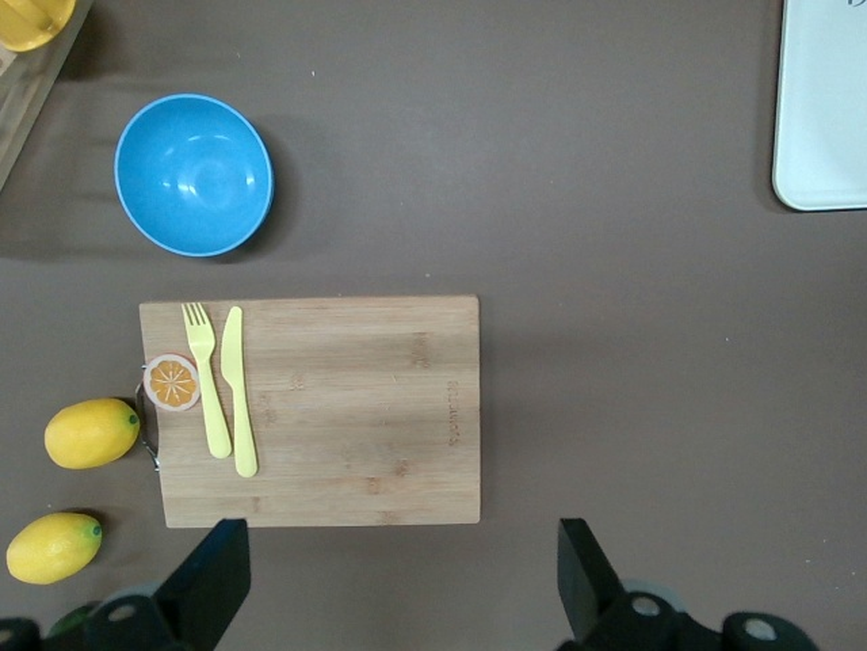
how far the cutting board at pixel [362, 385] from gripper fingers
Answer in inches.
~14 in.
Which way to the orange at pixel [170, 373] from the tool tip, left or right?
Left.
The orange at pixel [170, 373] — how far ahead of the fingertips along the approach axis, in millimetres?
~349 mm.
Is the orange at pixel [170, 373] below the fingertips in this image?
No.
